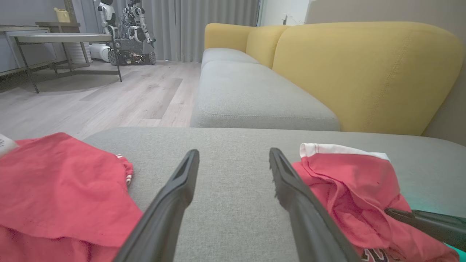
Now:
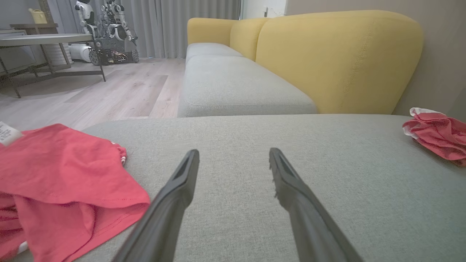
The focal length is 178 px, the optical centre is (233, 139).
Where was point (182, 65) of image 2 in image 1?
[197, 69]
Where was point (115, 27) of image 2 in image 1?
[135, 29]
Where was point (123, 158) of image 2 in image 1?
[128, 177]
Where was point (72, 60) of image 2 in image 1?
[92, 59]
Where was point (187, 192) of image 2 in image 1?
on the gripper
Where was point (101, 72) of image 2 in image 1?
[118, 72]
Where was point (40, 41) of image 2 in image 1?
[62, 39]
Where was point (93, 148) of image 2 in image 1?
[96, 164]
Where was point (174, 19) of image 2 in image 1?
[192, 23]
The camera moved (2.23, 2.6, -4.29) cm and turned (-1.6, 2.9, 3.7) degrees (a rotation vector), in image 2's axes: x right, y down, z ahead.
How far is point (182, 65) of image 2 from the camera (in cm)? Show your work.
Match in image 1: (197, 69)
Lens distortion: small
Corrected for the turn = (197, 69) rotated by (1.6, -2.9, -3.7) degrees = (182, 65)
Disparity in x = 182 - 182 = 0 px, too small to triangulate
Depth by eye: about 284.6 cm
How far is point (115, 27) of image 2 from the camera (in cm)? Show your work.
Match in image 1: (135, 29)
Lens distortion: small
Corrected for the turn = (135, 29) rotated by (1.6, -2.9, -3.7) degrees = (114, 26)
Disparity in x = 114 - 115 = -1 px, too small to triangulate
Depth by eye: about 264.0 cm
